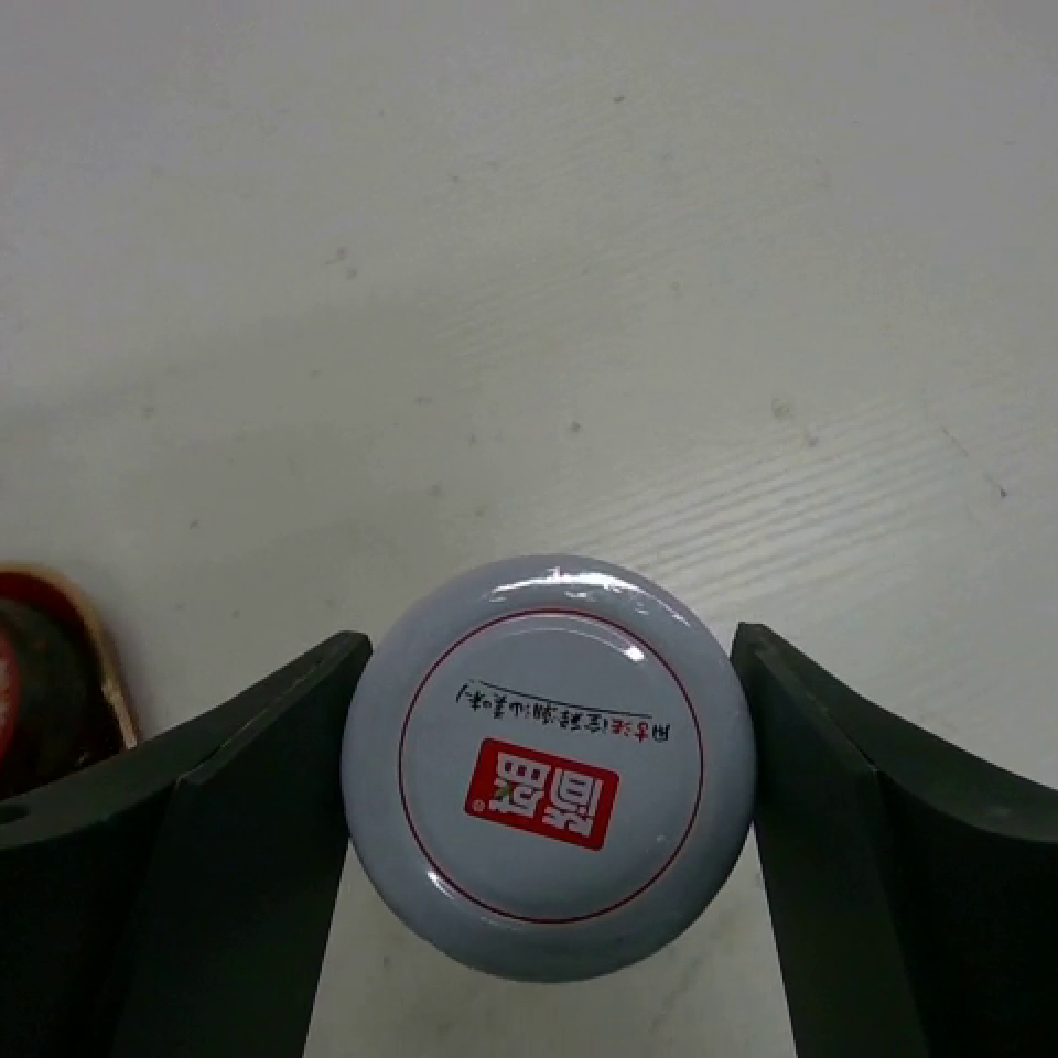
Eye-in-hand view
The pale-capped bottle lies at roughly 12.3 centimetres from the camera.
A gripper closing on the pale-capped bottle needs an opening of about 5.9 centimetres.
